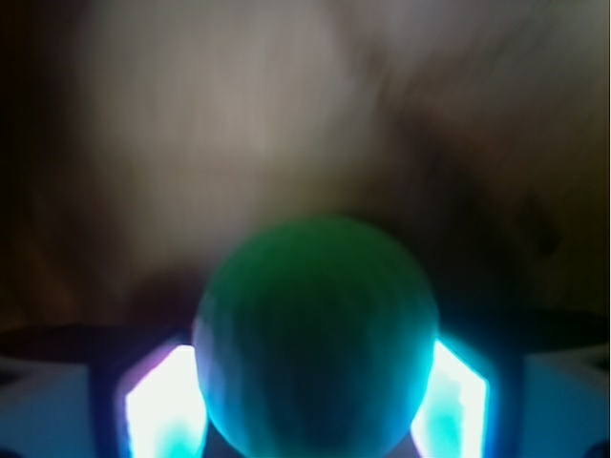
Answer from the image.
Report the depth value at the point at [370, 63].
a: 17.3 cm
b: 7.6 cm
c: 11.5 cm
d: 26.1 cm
b
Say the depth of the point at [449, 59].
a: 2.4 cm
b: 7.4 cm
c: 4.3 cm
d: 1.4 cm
b
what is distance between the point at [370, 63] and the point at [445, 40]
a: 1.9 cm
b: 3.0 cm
a
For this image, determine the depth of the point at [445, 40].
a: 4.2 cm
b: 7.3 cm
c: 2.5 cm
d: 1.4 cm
b
